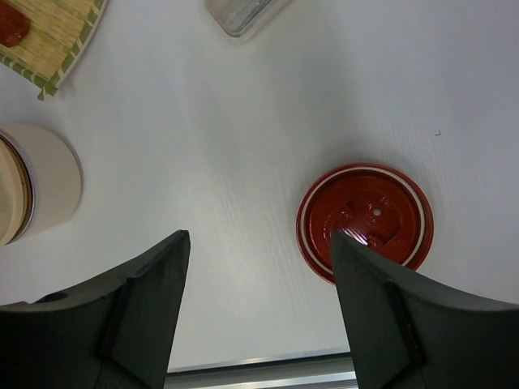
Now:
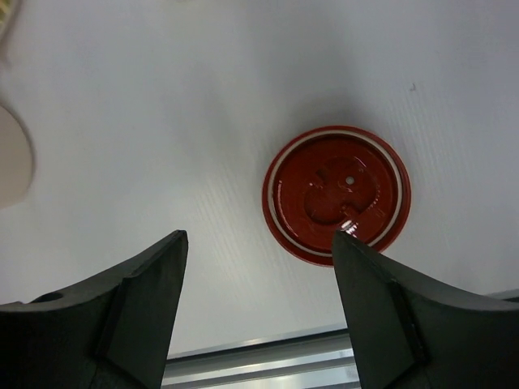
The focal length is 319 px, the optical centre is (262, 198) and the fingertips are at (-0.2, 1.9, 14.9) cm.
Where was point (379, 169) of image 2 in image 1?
[405, 204]
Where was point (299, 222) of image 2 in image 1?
[327, 247]
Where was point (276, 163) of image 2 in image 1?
[311, 192]
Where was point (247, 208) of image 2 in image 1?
[280, 232]
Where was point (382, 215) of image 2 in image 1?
[405, 246]
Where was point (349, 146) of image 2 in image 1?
[379, 182]
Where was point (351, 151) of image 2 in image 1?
[380, 186]
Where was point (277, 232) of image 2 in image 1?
[307, 256]
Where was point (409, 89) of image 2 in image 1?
[433, 134]
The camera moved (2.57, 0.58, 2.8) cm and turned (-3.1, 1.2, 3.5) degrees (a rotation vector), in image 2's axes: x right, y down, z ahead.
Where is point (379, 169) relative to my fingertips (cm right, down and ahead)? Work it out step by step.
Match in image 1: (405, 204)
Lens distortion: small
With the camera's turn undone = (405, 204) rotated by (3.1, -1.2, -3.5) degrees = (397, 178)
Parallax in x = 397 − 379 = 18 px
Pixels from centre = 397 − 262 = 135 px
Depth = (focal length × move right − pixels from centre × move ahead) ÷ parallax = (319 × 2.57 − 135 × 2.8) ÷ 18 = (819.83 − 378) ÷ 18 = 441.83 ÷ 18 = 24.5 cm
Right of the camera = (x − centre x) × depth ÷ focal length = (379 − 262) × 24.5 ÷ 319 = 9.0 cm
Down from the camera = (y − centre y) × depth ÷ focal length = (169 − 198) × 24.5 ÷ 319 = -2.2 cm
Offset = (right, down, depth) − fingertips = (9.0, -2.2, 24.5) − (-0.2, 1.9, 14.9) = (9.2, -4.1, 9.6) cm
Between the fingers? no
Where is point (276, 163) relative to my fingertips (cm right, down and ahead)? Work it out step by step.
Match in image 1: (311, 192)
Lens distortion: small
With the camera's turn undone = (311, 192) rotated by (3.1, -1.2, -3.5) degrees = (303, 172)
Parallax in x = 303 − 276 = 27 px
Pixels from centre = 303 − 262 = 41 px
Depth = (focal length × move right − pixels from centre × move ahead) ÷ parallax = (319 × 2.57 − 41 × 2.8) ÷ 27 = (819.83 − 114.8) ÷ 27 = 705.03 ÷ 27 = 26.1 cm
Right of the camera = (x − centre x) × depth ÷ focal length = (276 − 262) × 26.1 ÷ 319 = 1.1 cm
Down from the camera = (y − centre y) × depth ÷ focal length = (163 − 198) × 26.1 ÷ 319 = -2.9 cm
Offset = (right, down, depth) − fingertips = (1.1, -2.9, 26.1) − (-0.2, 1.9, 14.9) = (1.3, -4.8, 11.2) cm
Between the fingers? no
